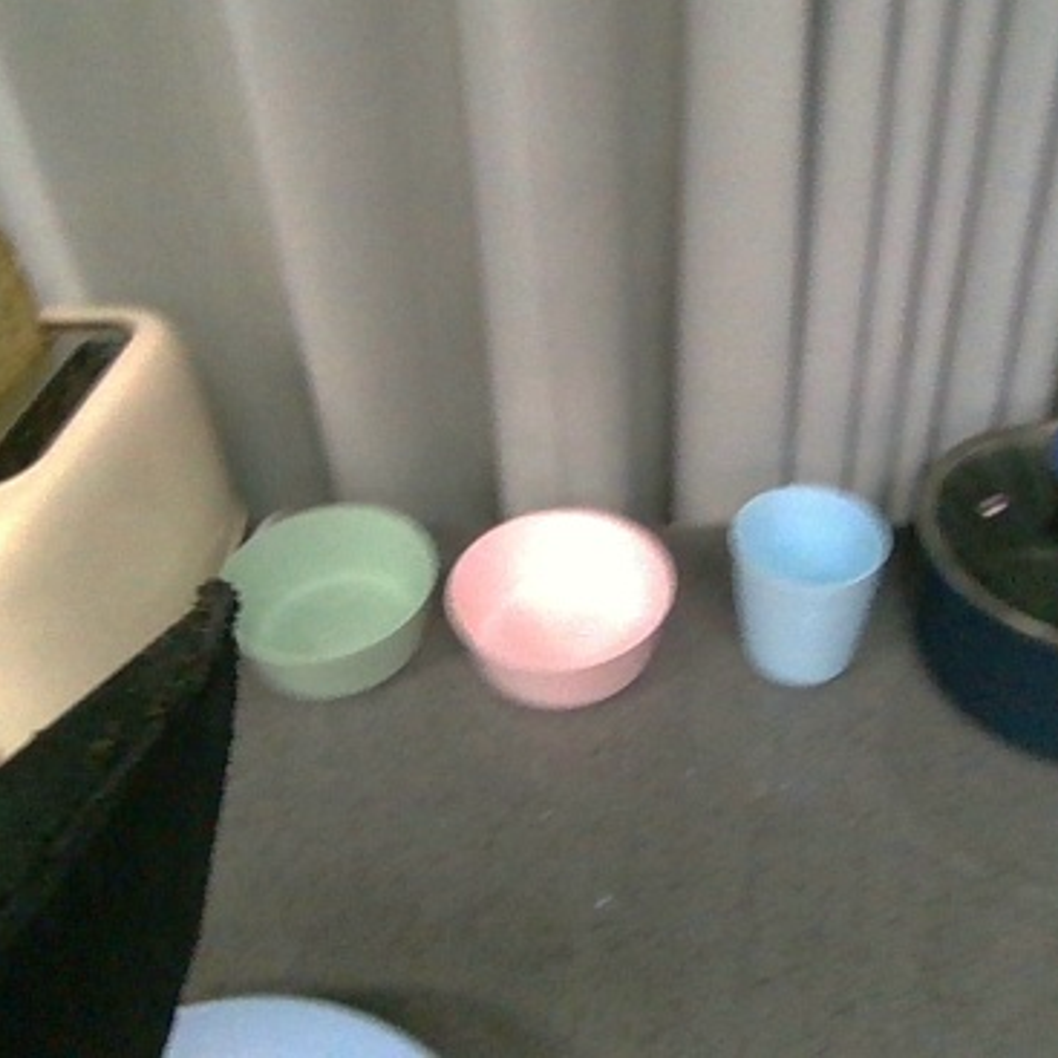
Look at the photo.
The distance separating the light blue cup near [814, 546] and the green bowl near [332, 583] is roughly 27 cm.
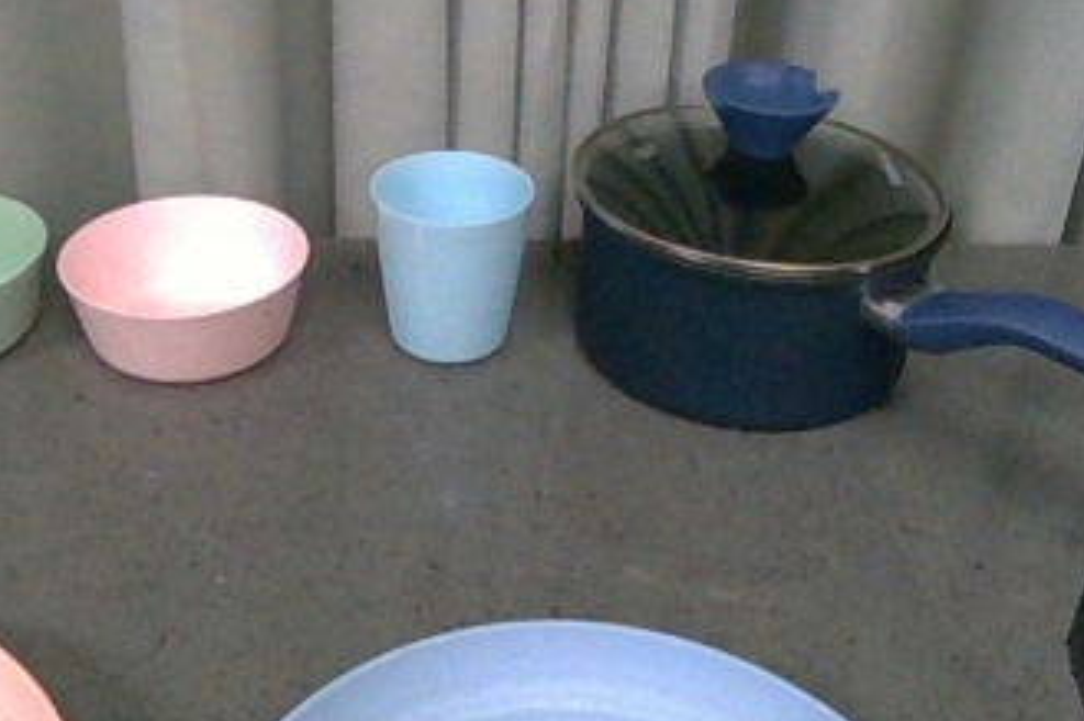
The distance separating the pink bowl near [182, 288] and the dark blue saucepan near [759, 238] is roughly 28 cm.
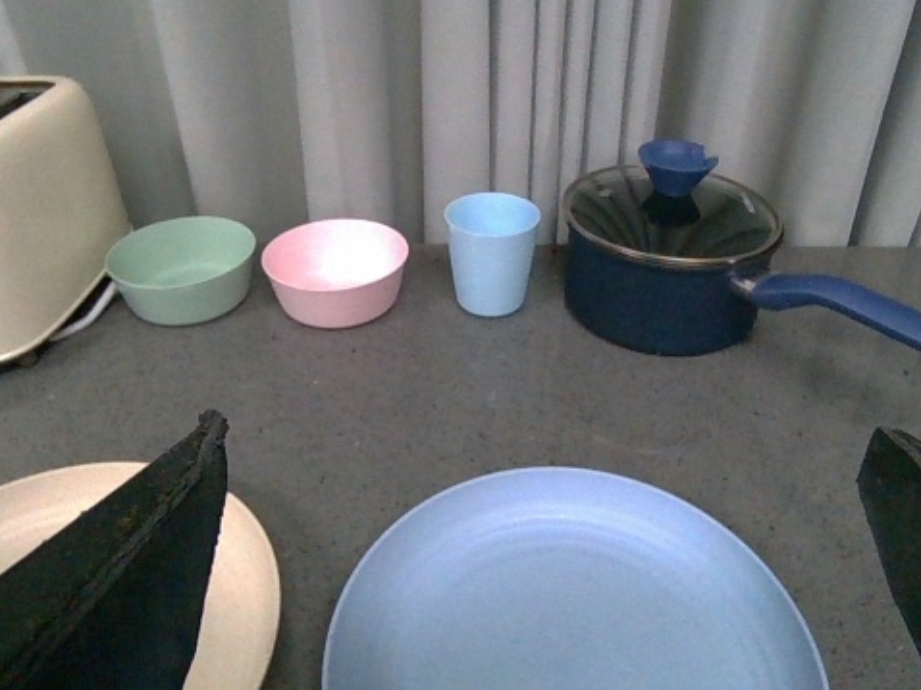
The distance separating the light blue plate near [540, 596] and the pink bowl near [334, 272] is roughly 35 cm.
